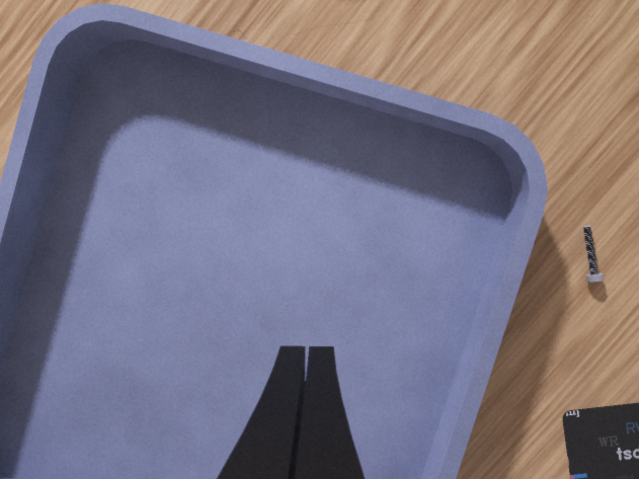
Calculate the distance from the card at 632,452 to pixel 87,475. Use cm. Digits only. Answer: 20.9
What is the depth value of the tray at 229,256? Use cm. Digits only. Answer: 20.6
Tell me how far into the scene pixel 82,376 sits, measured from the camera. Use cm. Digits only. Answer: 21.4
How far is it from the tray at 229,256 over to pixel 638,61? Use cm. Digits only. Answer: 16.6
At what distance from the camera does the bolt at 591,257 appear? Use cm. Digits only. Answer: 19.3
depth of the card at 632,452
Use cm. Digits only. Answer: 20.0
